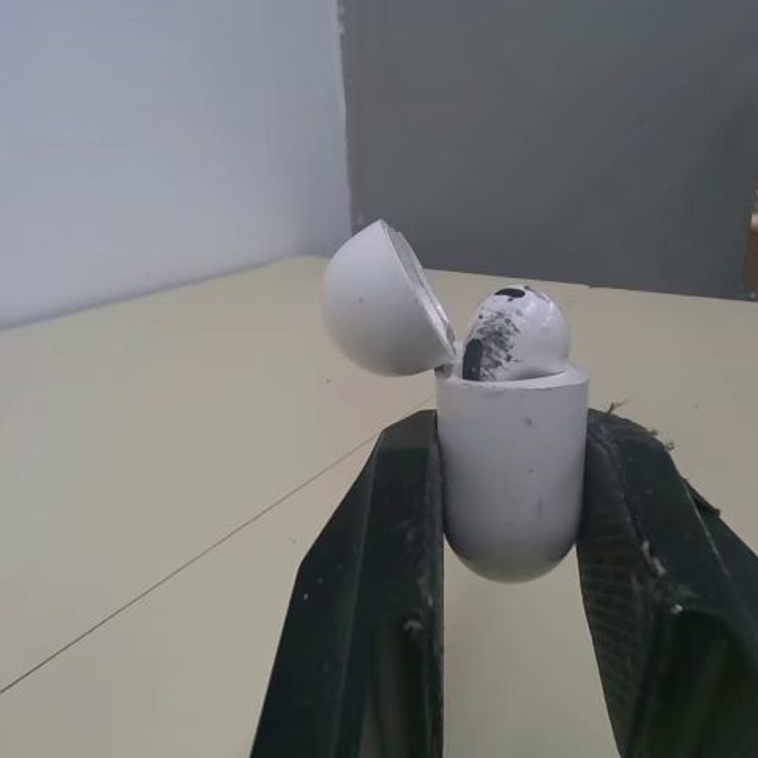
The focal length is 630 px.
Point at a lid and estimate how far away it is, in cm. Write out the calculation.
Location: (384, 316)
Opposite edges: (346, 242), (412, 373)
Span in the image = √((412 - 346)² + (373 - 242)²) = 147 px
Actual span ≈ 1.9 cm
Distance = focal length · actual span / span in the image = 630 · 1.9 / 147 = 8.1 cm
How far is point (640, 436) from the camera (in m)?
0.08
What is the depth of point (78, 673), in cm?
19.8
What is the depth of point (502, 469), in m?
0.07
